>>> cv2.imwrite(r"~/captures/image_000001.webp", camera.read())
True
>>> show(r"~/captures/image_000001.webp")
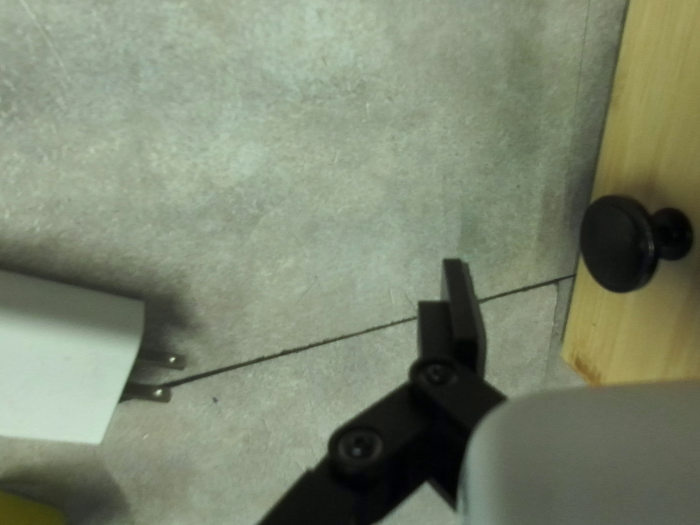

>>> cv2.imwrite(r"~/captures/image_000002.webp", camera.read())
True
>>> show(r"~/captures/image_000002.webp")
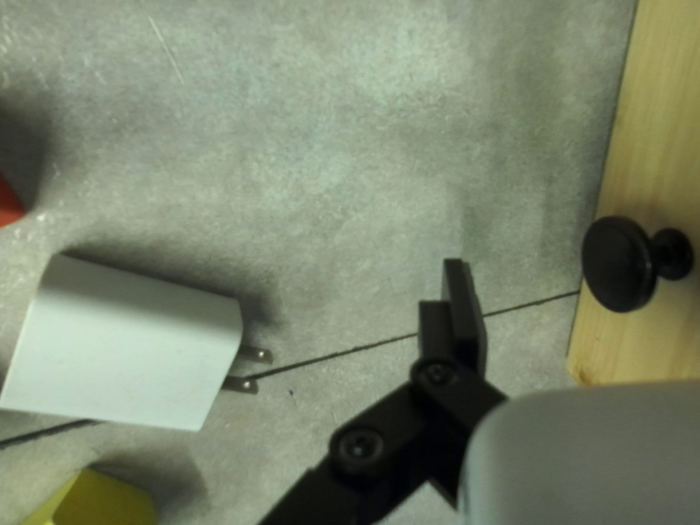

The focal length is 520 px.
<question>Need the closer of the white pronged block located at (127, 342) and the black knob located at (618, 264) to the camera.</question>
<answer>The white pronged block</answer>
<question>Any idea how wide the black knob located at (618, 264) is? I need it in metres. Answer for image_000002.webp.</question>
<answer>About 0.032 m</answer>
